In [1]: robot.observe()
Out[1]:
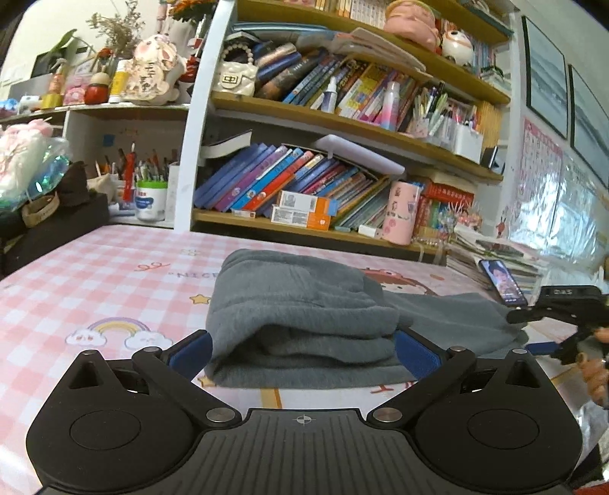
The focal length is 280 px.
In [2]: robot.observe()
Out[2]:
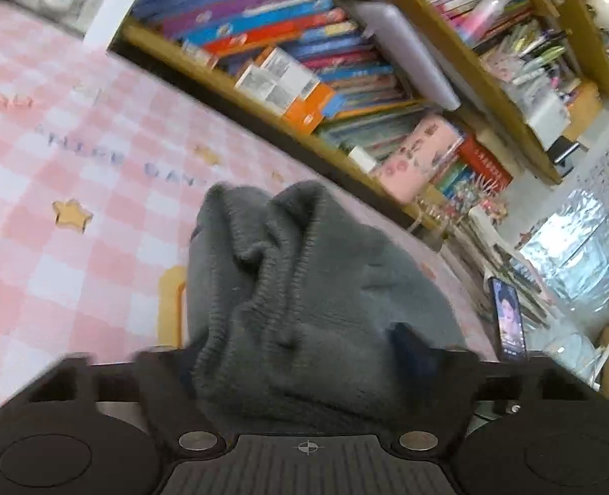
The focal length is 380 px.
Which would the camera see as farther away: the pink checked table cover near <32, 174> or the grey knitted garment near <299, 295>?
the pink checked table cover
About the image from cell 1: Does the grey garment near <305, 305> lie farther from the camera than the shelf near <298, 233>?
no
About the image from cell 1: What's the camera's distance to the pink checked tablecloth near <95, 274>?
30.4 centimeters
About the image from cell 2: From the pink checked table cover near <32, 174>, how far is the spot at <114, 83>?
21.8 centimeters
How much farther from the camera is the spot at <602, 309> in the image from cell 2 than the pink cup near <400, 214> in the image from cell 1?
133.6 centimeters
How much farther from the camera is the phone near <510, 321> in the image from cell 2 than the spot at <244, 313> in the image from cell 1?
35.7 centimeters
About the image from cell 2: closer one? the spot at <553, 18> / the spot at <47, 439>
the spot at <47, 439>
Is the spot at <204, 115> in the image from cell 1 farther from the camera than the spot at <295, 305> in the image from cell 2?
yes
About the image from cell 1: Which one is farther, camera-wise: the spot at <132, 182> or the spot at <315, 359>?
the spot at <132, 182>
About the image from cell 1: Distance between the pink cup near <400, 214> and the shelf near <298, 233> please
26.6 centimeters
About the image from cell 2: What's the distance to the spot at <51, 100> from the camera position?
24.0 centimeters
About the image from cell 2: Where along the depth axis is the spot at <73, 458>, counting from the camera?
4.9 centimeters
